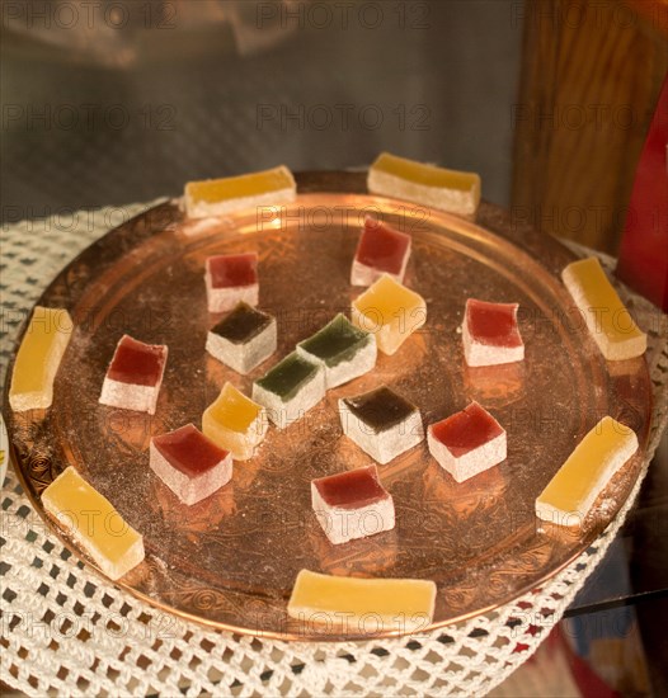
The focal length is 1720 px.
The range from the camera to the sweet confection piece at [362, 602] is 69.9 cm.
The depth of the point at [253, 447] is 76.2 cm.
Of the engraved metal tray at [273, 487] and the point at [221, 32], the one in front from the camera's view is the engraved metal tray at [273, 487].
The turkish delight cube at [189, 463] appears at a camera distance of 73.6 cm.
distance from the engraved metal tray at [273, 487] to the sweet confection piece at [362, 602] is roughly 7.7 cm
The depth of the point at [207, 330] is 82.3 cm.
